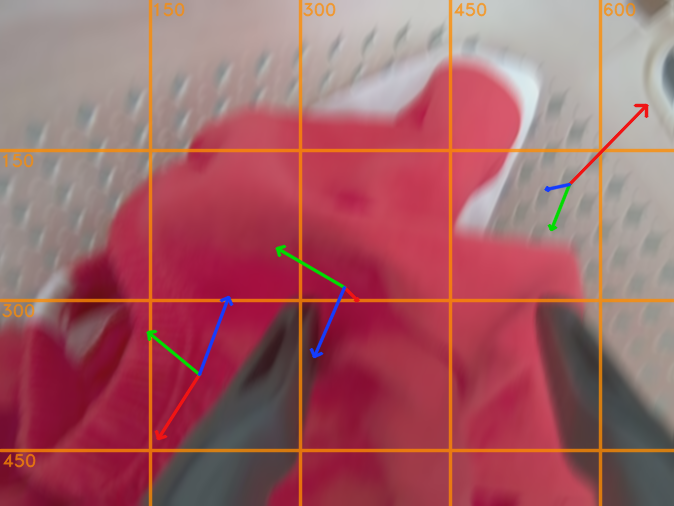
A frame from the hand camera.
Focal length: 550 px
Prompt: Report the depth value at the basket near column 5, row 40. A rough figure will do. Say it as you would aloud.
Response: four inches

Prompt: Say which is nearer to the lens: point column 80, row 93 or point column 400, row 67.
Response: point column 80, row 93

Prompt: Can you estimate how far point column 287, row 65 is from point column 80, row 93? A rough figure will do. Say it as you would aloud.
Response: two inches

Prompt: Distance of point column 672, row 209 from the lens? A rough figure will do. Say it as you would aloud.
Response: seven inches

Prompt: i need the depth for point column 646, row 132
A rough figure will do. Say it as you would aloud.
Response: six inches

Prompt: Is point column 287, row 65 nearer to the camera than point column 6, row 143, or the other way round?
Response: point column 6, row 143

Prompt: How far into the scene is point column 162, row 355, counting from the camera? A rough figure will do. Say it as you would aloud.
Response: five inches

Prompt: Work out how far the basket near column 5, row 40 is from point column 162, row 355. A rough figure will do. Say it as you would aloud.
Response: three inches

